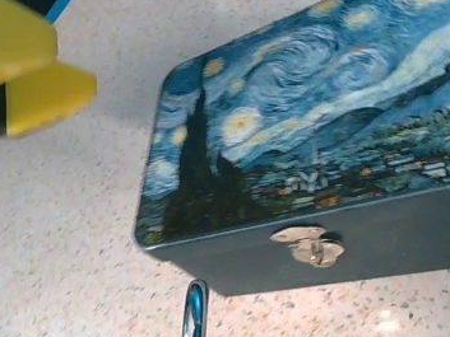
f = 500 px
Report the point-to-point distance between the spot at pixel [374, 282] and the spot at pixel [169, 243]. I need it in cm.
10.4 cm
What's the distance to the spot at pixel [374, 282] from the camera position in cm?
25.2 cm
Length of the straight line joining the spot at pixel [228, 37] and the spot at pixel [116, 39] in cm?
17.5 cm
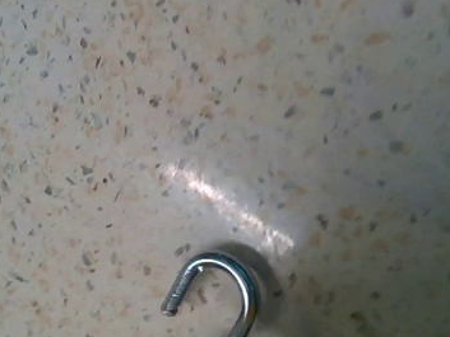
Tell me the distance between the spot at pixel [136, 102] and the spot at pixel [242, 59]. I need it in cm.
3.0 cm
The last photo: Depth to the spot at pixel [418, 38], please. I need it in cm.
8.6 cm
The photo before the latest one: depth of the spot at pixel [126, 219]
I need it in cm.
38.1 cm
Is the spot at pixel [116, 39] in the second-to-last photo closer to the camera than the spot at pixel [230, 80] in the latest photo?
no
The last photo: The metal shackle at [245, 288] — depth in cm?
10.6 cm
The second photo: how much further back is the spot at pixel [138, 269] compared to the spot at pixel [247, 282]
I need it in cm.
2.0 cm
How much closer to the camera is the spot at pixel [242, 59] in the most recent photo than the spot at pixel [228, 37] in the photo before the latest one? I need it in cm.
33.4 cm
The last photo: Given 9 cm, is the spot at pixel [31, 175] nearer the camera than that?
no
